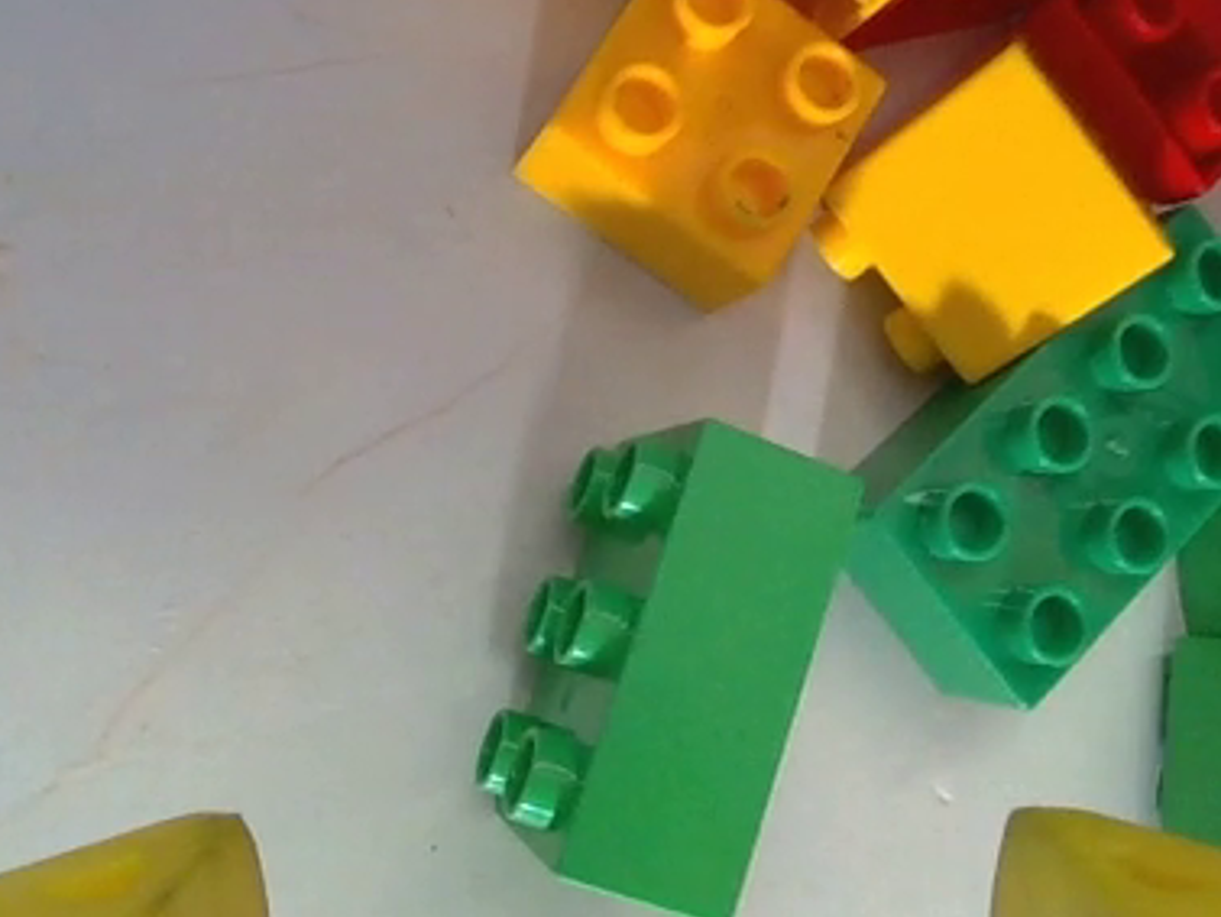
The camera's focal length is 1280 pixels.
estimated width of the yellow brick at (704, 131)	30 millimeters
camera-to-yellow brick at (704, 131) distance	146 millimeters
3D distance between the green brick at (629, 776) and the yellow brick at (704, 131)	72 millimeters
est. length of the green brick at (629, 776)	47 millimeters
